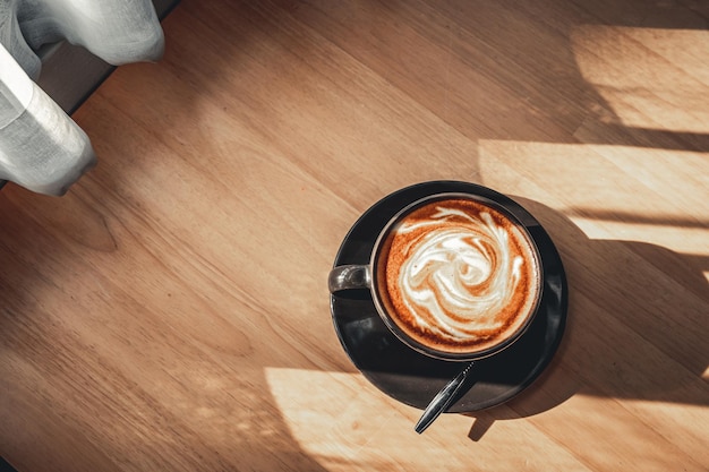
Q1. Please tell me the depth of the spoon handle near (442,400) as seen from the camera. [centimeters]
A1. approx. 65.0 cm

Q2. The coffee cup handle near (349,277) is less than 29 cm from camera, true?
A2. nope

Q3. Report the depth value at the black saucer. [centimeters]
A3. approx. 66.0 cm

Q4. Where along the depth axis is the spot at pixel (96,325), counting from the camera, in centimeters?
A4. approx. 70.8 cm

